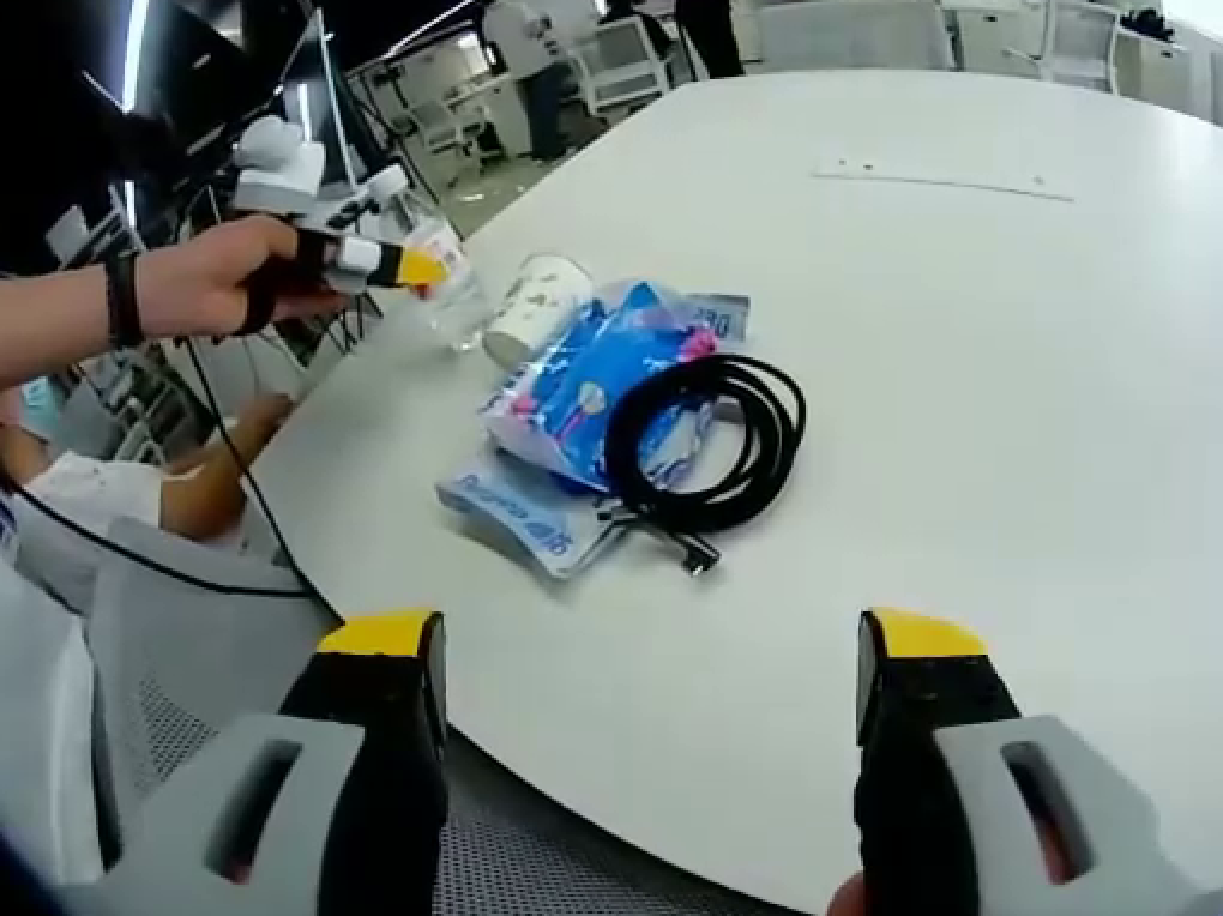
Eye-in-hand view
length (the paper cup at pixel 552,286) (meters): 0.091
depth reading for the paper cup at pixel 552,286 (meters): 0.365
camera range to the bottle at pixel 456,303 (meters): 0.414
